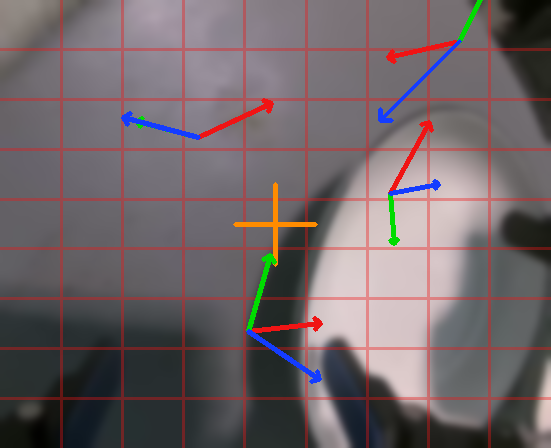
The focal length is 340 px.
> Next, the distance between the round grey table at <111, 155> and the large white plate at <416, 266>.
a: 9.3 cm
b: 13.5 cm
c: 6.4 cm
b: 13.5 cm
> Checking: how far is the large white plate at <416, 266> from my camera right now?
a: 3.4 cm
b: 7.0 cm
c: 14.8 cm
c: 14.8 cm
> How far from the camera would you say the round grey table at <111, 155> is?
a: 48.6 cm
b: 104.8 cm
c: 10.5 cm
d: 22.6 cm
c: 10.5 cm
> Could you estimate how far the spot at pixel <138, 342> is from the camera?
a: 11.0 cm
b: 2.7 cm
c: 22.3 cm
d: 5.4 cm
a: 11.0 cm
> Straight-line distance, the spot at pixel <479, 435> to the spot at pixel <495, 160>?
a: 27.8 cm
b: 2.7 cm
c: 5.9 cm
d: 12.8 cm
d: 12.8 cm
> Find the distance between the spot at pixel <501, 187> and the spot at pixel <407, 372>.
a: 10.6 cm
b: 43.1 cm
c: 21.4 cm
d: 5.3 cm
a: 10.6 cm
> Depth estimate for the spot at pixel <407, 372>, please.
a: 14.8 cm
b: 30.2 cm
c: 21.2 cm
a: 14.8 cm
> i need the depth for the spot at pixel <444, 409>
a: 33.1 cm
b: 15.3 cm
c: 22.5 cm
b: 15.3 cm
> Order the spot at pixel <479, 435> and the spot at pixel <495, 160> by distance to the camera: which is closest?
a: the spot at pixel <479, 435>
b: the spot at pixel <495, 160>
a: the spot at pixel <479, 435>
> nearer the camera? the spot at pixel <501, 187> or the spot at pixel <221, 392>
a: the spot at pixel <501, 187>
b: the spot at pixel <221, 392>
b: the spot at pixel <221, 392>
